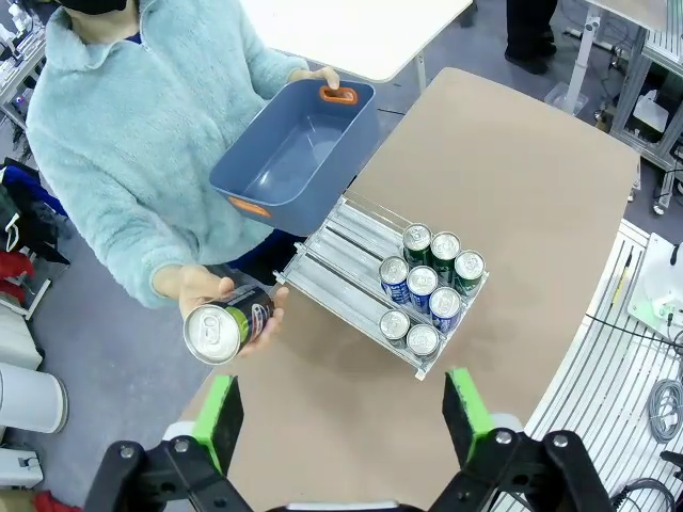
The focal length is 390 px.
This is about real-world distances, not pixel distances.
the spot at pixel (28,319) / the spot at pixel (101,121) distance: 2593 mm
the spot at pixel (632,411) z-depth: 668 mm
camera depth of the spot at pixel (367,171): 899 mm
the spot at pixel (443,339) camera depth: 702 mm
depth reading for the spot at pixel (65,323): 2079 mm
